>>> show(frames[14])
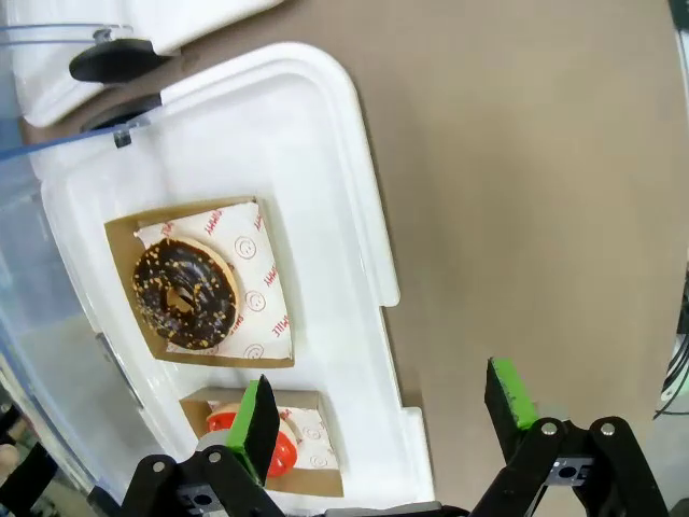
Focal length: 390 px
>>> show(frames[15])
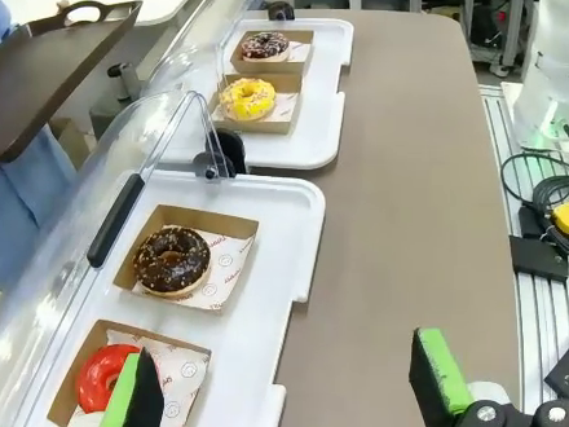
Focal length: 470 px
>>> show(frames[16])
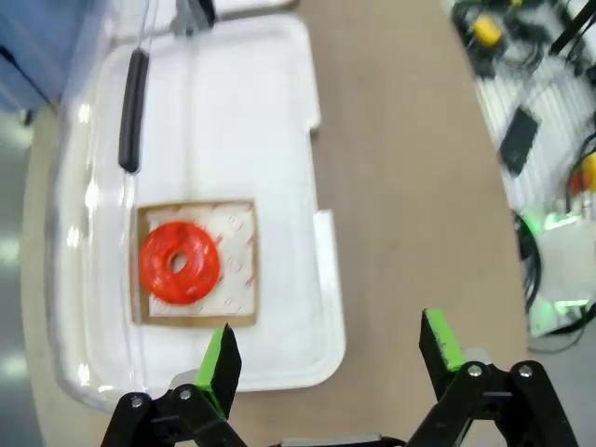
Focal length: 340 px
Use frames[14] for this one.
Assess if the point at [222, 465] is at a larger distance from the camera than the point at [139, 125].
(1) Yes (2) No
2
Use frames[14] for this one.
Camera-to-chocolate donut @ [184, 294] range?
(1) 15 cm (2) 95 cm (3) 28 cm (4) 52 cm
3
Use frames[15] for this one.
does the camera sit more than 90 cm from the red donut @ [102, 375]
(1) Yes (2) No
2
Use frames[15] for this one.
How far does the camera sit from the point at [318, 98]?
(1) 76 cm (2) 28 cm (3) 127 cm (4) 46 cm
1
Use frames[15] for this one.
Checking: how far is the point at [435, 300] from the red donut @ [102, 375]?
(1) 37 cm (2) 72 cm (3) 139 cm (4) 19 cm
1
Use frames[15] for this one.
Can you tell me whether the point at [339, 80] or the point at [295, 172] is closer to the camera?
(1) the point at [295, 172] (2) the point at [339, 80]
1
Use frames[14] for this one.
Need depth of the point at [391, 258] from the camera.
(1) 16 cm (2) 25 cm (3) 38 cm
2
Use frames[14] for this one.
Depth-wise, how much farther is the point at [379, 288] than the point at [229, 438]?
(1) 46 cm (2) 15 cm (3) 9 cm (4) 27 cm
2
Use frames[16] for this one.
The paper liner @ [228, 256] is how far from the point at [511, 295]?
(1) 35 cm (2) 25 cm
1
